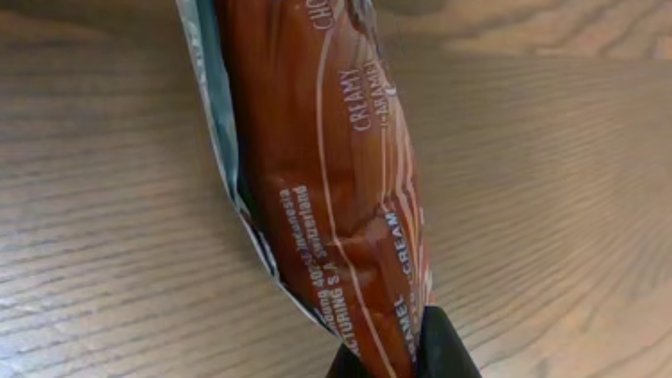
### How far does the camera sit from the point at (90, 34)? [centimetres] No need to be exact. Write numbers in words.
Sixteen centimetres

### Which has the larger depth value, the point at (430, 153) or the point at (74, 147)?
The point at (430, 153)

### Compute the depth of the point at (441, 92) in camera coordinates. [centimetres] No need to be exact. Write numbers in words.
Twenty-six centimetres

### When you look at this photo, can you tell me which of the two, the point at (477, 264) or the point at (76, 51), is positioned farther away from the camera that took it?
The point at (477, 264)

### What is the true 3D distance from the point at (441, 92) to the point at (430, 153)? [centimetres] No need to be exact. Write numbers in words.
Three centimetres

